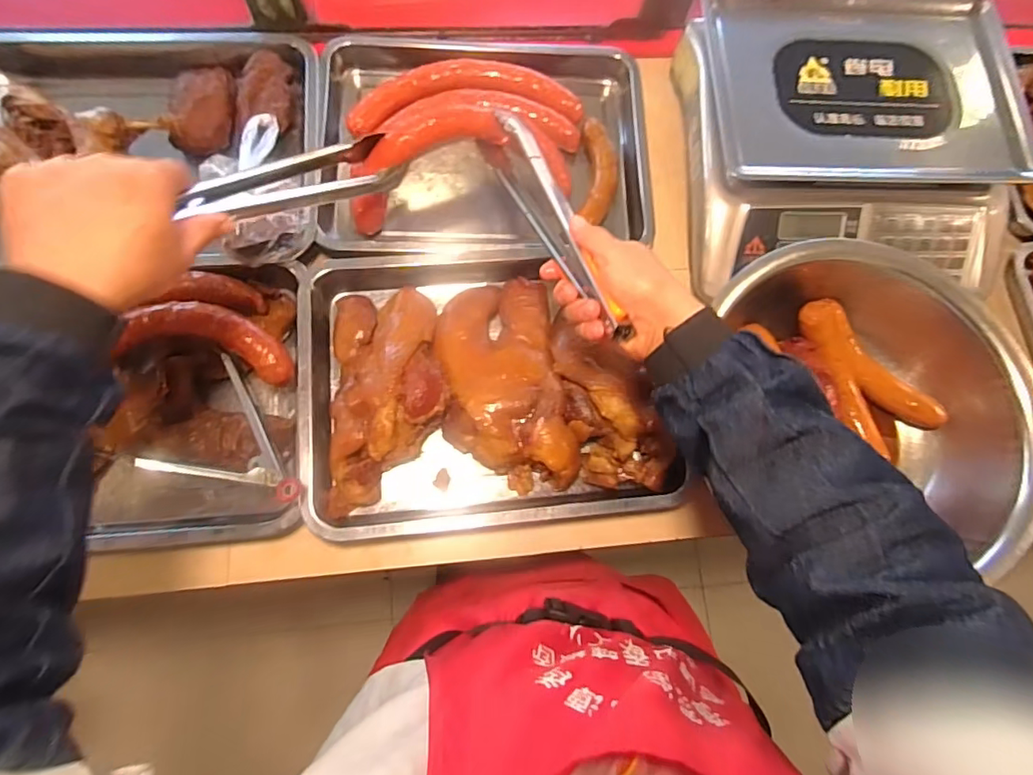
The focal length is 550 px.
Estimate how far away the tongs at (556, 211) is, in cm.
51.5
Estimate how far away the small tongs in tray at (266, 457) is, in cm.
50.3
